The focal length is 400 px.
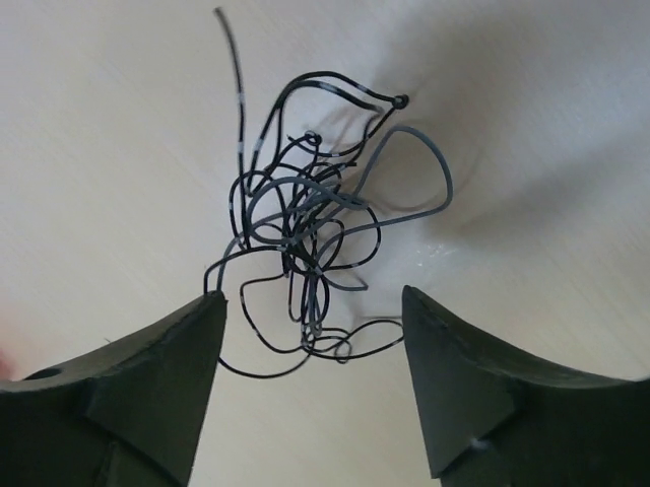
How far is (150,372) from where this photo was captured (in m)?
0.085

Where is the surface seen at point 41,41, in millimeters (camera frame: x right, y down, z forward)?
(-127, -92, 177)

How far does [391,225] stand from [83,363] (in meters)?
0.121

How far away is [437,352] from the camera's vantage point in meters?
0.101

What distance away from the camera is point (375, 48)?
139 millimetres

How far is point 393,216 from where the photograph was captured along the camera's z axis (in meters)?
0.167

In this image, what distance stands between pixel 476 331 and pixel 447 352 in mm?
12

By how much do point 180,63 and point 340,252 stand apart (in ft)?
0.341

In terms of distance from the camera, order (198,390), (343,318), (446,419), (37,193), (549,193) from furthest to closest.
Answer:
(37,193), (343,318), (549,193), (198,390), (446,419)

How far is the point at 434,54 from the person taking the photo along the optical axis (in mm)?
135

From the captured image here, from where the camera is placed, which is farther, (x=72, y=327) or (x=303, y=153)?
(x=72, y=327)

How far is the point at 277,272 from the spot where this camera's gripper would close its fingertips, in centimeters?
5.4

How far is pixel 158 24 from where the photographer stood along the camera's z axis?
0.158m

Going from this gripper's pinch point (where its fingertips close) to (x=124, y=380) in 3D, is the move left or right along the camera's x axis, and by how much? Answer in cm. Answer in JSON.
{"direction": "left", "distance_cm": 3.3}

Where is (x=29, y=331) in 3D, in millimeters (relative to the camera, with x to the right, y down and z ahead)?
(-221, 63, 296)

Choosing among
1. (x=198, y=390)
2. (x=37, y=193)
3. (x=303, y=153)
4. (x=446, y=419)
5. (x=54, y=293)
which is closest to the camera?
(x=446, y=419)

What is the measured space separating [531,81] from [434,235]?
6.5 centimetres

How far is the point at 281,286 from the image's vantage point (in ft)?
0.665

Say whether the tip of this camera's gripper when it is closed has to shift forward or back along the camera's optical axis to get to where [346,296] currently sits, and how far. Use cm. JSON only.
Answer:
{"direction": "forward", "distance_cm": 4.5}

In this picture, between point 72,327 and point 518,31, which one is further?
point 72,327

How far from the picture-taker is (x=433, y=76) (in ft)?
0.453

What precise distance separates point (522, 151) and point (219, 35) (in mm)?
121

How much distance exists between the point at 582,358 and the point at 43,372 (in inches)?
7.56

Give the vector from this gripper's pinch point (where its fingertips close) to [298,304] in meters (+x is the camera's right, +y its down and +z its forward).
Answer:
(-0.009, 0.011, 0.056)

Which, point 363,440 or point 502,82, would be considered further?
point 363,440

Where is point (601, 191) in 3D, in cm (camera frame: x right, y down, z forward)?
(9.6, -1.9, 13.8)

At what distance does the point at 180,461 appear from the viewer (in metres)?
0.102
